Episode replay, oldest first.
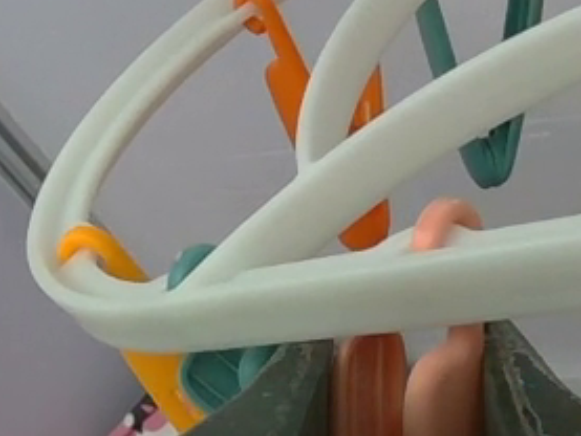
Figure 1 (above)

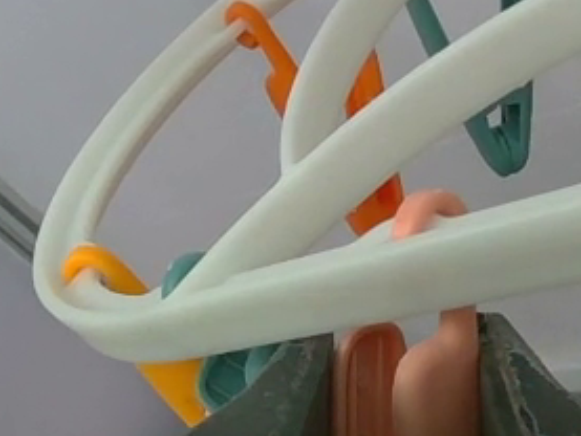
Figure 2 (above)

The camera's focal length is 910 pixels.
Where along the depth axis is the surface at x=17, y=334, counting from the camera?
roughly 85.6 cm
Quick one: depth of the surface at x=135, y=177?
roughly 75.8 cm
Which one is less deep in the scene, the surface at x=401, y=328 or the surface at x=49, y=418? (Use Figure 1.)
the surface at x=401, y=328
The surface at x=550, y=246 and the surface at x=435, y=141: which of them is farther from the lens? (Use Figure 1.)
the surface at x=435, y=141
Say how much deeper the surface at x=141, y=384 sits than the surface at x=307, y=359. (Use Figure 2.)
roughly 81.8 cm
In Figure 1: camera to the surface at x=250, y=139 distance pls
roughly 68.3 cm
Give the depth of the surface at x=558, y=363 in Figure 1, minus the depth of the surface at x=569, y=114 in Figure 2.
15.7 cm
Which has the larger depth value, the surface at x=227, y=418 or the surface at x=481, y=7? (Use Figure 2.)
the surface at x=481, y=7
